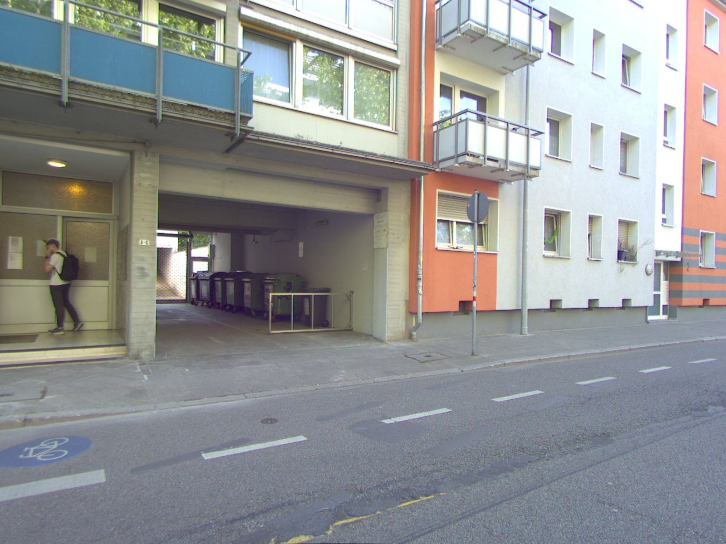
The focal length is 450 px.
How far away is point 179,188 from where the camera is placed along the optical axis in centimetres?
811

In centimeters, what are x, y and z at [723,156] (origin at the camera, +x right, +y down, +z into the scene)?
(1496, -463, 1956)

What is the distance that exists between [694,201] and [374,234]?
1479 centimetres

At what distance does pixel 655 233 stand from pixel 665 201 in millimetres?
1556

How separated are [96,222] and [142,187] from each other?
2.61 m

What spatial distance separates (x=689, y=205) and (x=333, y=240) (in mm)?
14512

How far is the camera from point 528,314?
13.0m

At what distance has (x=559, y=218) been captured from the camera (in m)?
13.8

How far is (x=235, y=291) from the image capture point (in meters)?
15.8

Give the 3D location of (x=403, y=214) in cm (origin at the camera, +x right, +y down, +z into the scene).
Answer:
(91, -128, 1036)

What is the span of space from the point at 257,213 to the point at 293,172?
16.7 ft

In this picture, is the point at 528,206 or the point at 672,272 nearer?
the point at 528,206

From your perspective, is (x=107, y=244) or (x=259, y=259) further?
(x=259, y=259)

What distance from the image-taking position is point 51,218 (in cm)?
863

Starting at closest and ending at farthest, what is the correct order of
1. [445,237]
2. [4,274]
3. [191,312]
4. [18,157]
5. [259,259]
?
[18,157] < [4,274] < [445,237] < [191,312] < [259,259]

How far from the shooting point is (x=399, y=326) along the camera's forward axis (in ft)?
34.0

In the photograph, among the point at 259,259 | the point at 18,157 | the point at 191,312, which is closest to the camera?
the point at 18,157

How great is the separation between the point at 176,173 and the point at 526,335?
8901mm

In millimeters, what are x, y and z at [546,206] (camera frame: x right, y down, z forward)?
(5304, -1828, 13289)

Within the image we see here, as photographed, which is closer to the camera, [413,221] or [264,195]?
[264,195]

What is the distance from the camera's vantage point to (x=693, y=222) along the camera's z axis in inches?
712

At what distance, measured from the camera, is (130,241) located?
719 cm

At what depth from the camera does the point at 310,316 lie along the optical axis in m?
11.1
